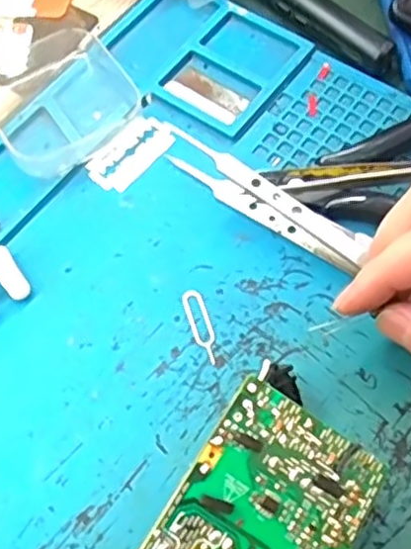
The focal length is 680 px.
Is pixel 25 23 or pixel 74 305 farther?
pixel 25 23

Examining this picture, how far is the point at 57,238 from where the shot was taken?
293mm

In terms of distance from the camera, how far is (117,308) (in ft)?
0.913

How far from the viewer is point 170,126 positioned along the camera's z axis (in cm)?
31.9

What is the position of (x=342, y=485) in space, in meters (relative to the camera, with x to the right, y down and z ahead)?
(0.044, 0.068, 0.214)

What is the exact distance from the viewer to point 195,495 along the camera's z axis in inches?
8.05

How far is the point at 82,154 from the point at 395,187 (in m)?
0.139

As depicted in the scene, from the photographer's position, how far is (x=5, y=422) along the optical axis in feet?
0.843

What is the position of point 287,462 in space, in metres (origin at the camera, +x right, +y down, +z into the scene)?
(0.026, 0.060, 0.214)

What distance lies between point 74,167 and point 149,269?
60 millimetres

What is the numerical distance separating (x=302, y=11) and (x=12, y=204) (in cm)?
17.0

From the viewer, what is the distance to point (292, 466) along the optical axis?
213mm

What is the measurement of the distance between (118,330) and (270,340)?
61 millimetres

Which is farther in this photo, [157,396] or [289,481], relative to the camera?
[157,396]

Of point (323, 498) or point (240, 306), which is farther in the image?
point (240, 306)

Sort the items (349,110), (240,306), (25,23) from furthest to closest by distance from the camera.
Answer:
(25,23) → (349,110) → (240,306)

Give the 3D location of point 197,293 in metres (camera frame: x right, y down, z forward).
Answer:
(-0.003, 0.008, 0.279)

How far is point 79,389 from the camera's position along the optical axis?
261 millimetres

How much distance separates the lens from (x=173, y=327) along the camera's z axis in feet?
0.895

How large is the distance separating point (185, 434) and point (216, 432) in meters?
0.041

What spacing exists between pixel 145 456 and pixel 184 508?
0.048 meters

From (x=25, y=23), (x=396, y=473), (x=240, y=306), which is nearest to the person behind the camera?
(x=396, y=473)

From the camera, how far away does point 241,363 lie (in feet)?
0.867
